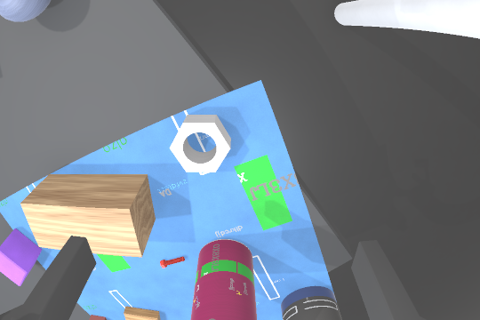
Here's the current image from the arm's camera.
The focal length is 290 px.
> Across and up/down, how far is the block at x=140, y=314 from where the TCP is pointing? (in centimeters) Answer in JSON. Positive means right and down.
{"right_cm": -12, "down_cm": 22}
> How far must the end effector move forward until its tips are level with the block at x=140, y=314? (in centimeters) Answer in JSON.
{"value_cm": 12}
> Please identify which of the bolt at x=172, y=261 and the block at x=92, y=212 is closest to the gripper fingertips. Answer in JSON.
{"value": "block"}
> Determine whether the gripper is lined up with the nut at x=195, y=156 to a tolerance of 1 centimeter. Answer in JSON.
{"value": false}
> how to center the jaws on the surface at x=18, y=136? left or right, up or down, how much
(in centimeters) Answer in JSON. Use signs: + is right and down.
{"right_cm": -20, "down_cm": -1}
> fingertips to the can at x=224, y=283, forward component along the tool axis only? (in centimeters) Answer in JSON.
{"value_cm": 7}
> wrist view, how much up or down to line the jaws with the block at x=16, y=257? (in centimeters) Answer in JSON. Count down as positive.
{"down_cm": 12}
> As viewed from the wrist camera, by how much is the can at x=224, y=283 above or below the gripper's line? (in centimeters) Answer in JSON. Use signs: + is down.
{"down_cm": 10}
